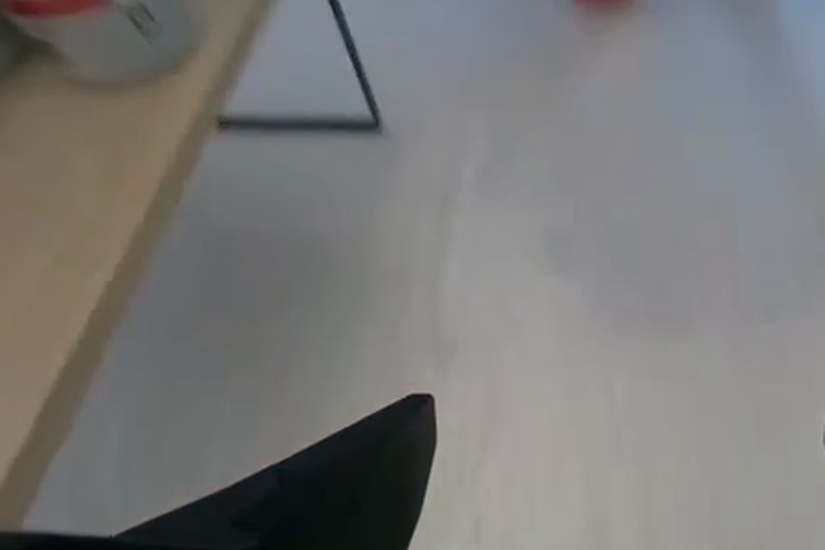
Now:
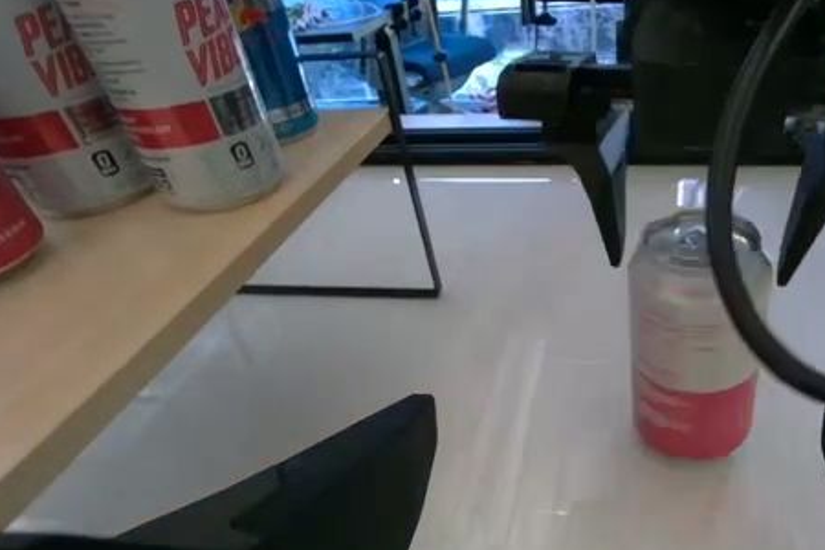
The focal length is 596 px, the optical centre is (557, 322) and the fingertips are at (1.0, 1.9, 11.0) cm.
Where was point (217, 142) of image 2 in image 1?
[109, 7]
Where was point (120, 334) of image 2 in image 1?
[75, 263]
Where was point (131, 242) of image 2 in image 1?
[34, 129]
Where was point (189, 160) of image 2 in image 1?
[80, 32]
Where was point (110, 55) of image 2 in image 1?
out of view
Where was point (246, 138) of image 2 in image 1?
out of view
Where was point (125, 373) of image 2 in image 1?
[99, 311]
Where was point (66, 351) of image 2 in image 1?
[23, 283]
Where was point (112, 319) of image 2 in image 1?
[59, 242]
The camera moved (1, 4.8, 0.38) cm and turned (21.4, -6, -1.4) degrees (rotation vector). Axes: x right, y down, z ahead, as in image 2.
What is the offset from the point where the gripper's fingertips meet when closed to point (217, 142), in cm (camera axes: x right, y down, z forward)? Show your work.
Match in image 1: (109, 7)
Lens distortion: small
Corrected for the turn = (109, 7) rotated by (-21.4, 6, 1.4) degrees = (245, 257)
Disparity in y = 257 - 142 = 115 px
Pixels from centre = 257 - 322 = -65 px
Depth = (focal length · move down - pixels from centre · move ahead) / disparity = (596 · 4.8 - (-65) · 0.38) / 115 = (2860.8 - (-24.7)) / 115 = 2885.5 / 115 = 25.1 cm
Right of the camera ≈ -14.5 cm
Down from the camera ≈ -7.7 cm
From the fingertips = (right, down, depth) - fingertips = (-14.5, -7.7, 25.1) - (1.0, 1.9, 11.0) = (-15.5, -9.6, 14.1) cm
Between the fingers? no
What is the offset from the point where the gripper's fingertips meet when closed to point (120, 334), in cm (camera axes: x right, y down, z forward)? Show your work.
Match in image 1: (75, 263)
Lens distortion: small
Corrected for the turn = (75, 263) rotated by (-21.4, 6, 1.4) degrees = (158, 475)
Disparity in y = 475 - 334 = 141 px
Pixels from centre = 475 - 322 = 153 px
Depth = (focal length · move down - pixels from centre · move ahead) / disparity = (596 · 4.8 - 153 · 0.38) / 141 = (2860.8 - 58.14) / 141 = 2802.66 / 141 = 19.9 cm
Right of the camera ≈ -14.8 cm
Down from the camera ≈ 0.4 cm
From the fingertips = (right, down, depth) - fingertips = (-14.8, 0.4, 19.9) - (1.0, 1.9, 11.0) = (-15.8, -1.5, 8.9) cm
Between the fingers? no
